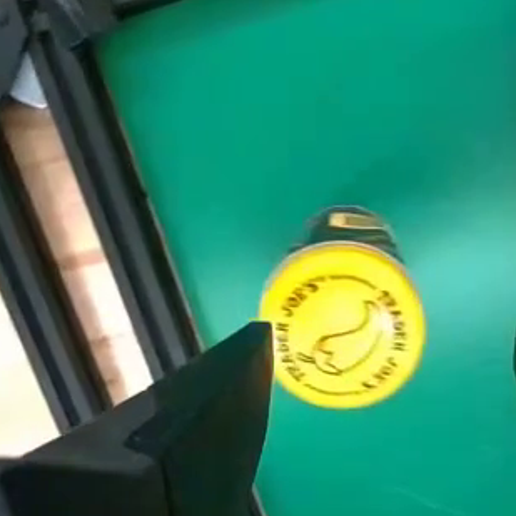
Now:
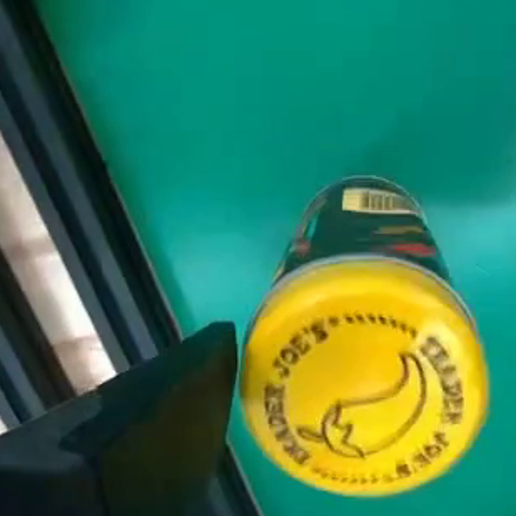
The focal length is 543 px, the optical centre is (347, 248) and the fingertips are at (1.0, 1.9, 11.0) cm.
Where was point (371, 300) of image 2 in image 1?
[347, 267]
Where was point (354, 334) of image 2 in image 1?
[335, 288]
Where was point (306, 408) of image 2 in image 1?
[302, 338]
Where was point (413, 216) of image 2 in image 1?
[382, 230]
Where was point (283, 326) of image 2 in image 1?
[287, 286]
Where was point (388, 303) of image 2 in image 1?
[357, 269]
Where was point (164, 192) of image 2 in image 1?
[190, 216]
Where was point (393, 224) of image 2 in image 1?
[366, 234]
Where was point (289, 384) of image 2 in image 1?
[292, 322]
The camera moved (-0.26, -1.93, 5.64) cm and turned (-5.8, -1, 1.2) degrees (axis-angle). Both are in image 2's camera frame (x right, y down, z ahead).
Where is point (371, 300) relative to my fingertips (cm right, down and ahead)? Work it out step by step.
Match in image 1: (347, 267)
Lens distortion: small
Corrected for the turn = (347, 267) rotated by (5.8, 1, -1.2) degrees = (356, 212)
Parallax in y = 212 - 300 = -88 px
Pixels from centre = 212 - 248 = -36 px
Depth = (focal length · move down - pixels from centre · move ahead) / parallax = (543 · (-1.93) - (-36) · 5.64) / (-88) = (-1047.99 - (-203.04)) / (-88) = -844.95 / (-88) = 9.6 cm
Right of the camera = (x - centre x) · depth / focal length = (371 - 347) · 9.6 / 543 = 0.4 cm
Down from the camera = (y - centre y) · depth / focal length = (300 - 248) · 9.6 / 543 = 0.9 cm
Offset = (right, down, depth) - fingertips = (0.4, 0.9, 9.6) - (1.0, 1.9, 11.0) = (-0.6, -1.0, -1.4) cm
Would the fingertips close on that exact spot? maybe
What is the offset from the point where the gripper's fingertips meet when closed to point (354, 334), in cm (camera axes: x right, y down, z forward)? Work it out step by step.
Match in image 1: (335, 288)
Lens distortion: small
Corrected for the turn = (335, 288) rotated by (5.8, 1, -1.2) degrees = (345, 233)
Parallax in y = 233 - 334 = -101 px
Pixels from centre = 233 - 248 = -15 px
Depth = (focal length · move down - pixels from centre · move ahead) / parallax = (543 · (-1.93) - (-15) · 5.64) / (-101) = (-1047.99 - (-84.6)) / (-101) = -963.39 / (-101) = 9.5 cm
Right of the camera = (x - centre x) · depth / focal length = (354 - 347) · 9.5 / 543 = 0.1 cm
Down from the camera = (y - centre y) · depth / focal length = (334 - 248) · 9.5 / 543 = 1.5 cm
Offset = (right, down, depth) - fingertips = (0.1, 1.5, 9.5) - (1.0, 1.9, 11.0) = (-0.9, -0.4, -1.5) cm
Would the fingertips close on that exact spot? yes
